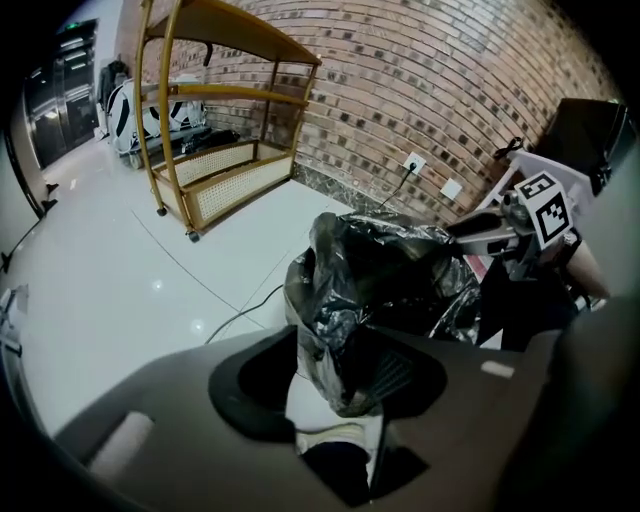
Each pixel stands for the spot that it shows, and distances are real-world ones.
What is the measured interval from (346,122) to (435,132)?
0.432 m

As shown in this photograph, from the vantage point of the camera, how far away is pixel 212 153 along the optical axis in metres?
0.541

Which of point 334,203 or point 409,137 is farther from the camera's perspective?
point 334,203

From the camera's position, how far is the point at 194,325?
0.300 meters

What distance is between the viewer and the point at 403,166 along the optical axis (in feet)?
2.157

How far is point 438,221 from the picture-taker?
757 millimetres

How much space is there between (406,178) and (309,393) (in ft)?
3.159

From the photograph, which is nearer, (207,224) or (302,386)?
(302,386)

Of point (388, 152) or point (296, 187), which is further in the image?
point (296, 187)

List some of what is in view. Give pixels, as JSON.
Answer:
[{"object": "white wastebasket wall", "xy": [318, 358]}]

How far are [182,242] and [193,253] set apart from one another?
0.074 meters

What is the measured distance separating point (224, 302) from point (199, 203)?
0.312 metres

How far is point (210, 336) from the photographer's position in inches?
11.86

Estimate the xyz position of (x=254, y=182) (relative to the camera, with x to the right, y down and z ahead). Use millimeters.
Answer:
(-298, -307, 583)

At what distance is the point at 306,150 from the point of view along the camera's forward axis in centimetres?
77.5

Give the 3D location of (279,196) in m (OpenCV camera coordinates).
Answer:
(-0.232, -0.301, 0.748)

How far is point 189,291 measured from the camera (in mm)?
344

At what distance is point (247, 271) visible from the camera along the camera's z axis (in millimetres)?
448
